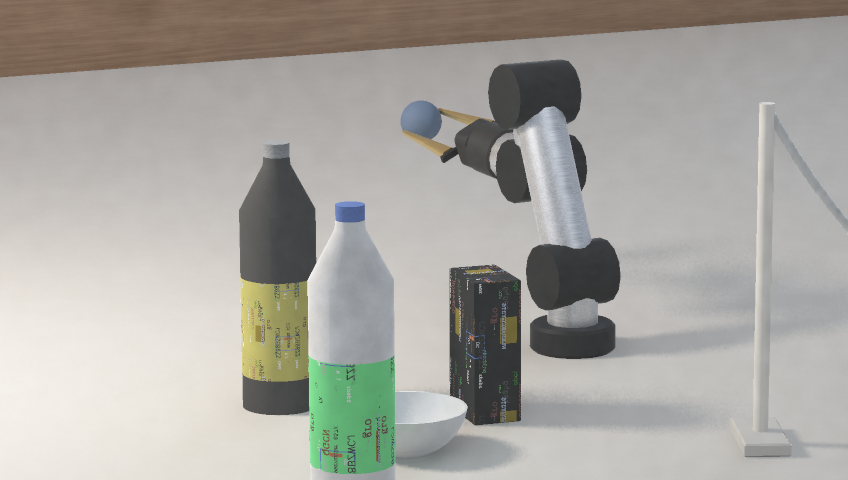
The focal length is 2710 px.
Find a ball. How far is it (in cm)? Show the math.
Pixel: (421, 119)
Edge pixels: (403, 111), (441, 124)
Size in the image = sqrt((441 - 403)**2 + (124 - 111)**2) = 40 px
Actual size ~ 5.5 cm
Distance from the camera = focal length * actual size / size in the image = 2710 * 5.5 / 40 = 372.6 cm
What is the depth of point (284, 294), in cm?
309.5
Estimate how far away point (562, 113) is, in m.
3.42
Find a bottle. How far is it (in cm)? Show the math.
Pixel: (276, 286)
Edge pixels: (277, 140), (277, 414)
Size in the image = 414 - 140 = 274 px
Actual size ~ 31.6 cm
Distance from the camera = focal length * actual size / size in the image = 2710 * 31.6 / 274 = 312.5 cm
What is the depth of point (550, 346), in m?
3.37
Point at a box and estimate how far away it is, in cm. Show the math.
Pixel: (485, 343)
Edge pixels: (485, 265), (485, 424)
Size in the image = 424 - 265 = 159 px
Actual size ~ 18.3 cm
Distance from the camera = focal length * actual size / size in the image = 2710 * 18.3 / 159 = 311.9 cm
